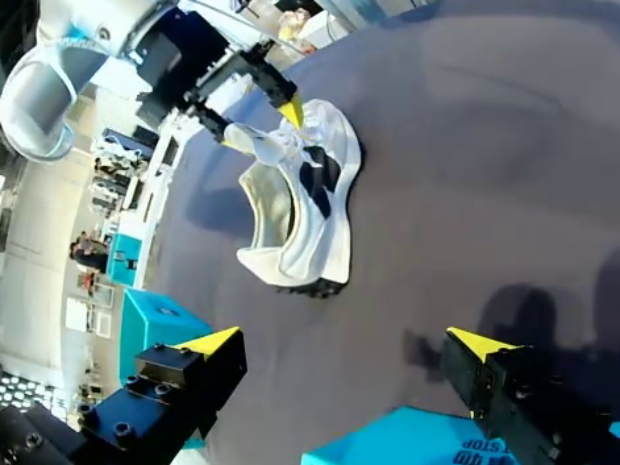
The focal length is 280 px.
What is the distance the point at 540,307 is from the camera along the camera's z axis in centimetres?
17.1

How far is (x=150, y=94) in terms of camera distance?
7.36 inches

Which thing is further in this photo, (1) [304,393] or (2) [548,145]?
(1) [304,393]

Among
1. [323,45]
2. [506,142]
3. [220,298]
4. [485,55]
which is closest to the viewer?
[506,142]

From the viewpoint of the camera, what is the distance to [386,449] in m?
0.144

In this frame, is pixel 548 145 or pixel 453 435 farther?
pixel 548 145

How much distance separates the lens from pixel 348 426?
26.5cm

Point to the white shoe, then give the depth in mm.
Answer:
(310, 223), 301 mm

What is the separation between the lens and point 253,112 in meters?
0.680

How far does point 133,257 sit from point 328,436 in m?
1.536

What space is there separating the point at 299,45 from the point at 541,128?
8.343 feet

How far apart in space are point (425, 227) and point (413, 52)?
0.297 meters

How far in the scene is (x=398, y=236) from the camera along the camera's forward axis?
29.4 cm

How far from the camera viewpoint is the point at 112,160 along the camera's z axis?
11.338ft

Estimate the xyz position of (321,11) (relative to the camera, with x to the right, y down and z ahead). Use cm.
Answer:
(3.5, -208.6, 202.6)

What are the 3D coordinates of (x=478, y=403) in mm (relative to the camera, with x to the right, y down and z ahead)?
(49, 53, 61)

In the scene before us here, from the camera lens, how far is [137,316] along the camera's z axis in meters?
0.698

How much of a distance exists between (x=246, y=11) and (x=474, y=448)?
351.9cm
